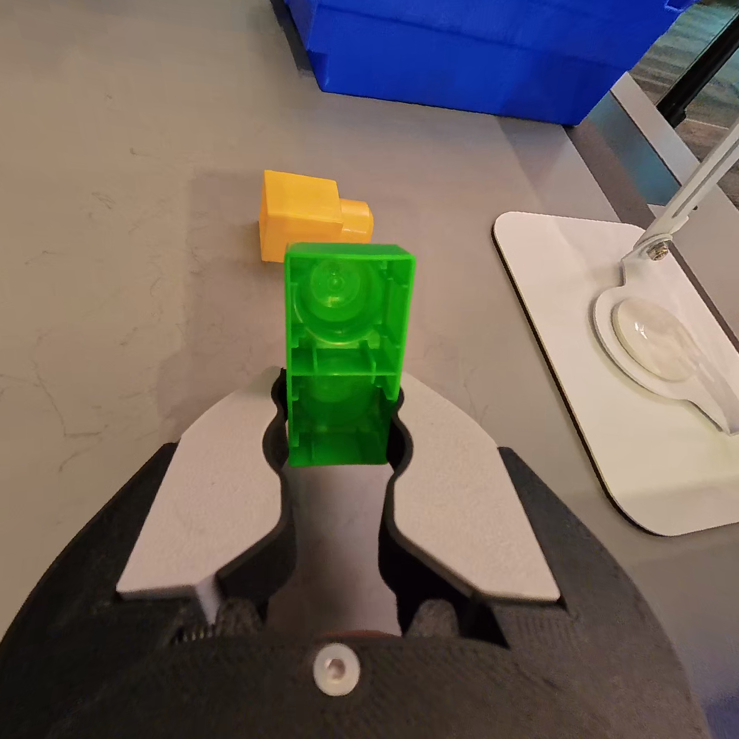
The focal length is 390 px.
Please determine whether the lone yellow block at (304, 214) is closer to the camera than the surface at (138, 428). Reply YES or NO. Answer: NO
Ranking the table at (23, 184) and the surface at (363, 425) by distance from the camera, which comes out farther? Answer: The table at (23, 184)
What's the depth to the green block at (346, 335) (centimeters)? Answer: 10.6 cm
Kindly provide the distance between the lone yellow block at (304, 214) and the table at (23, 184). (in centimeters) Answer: 14.0 cm
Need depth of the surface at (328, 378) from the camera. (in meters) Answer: 0.110 m
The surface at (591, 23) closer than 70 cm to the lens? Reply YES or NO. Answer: YES
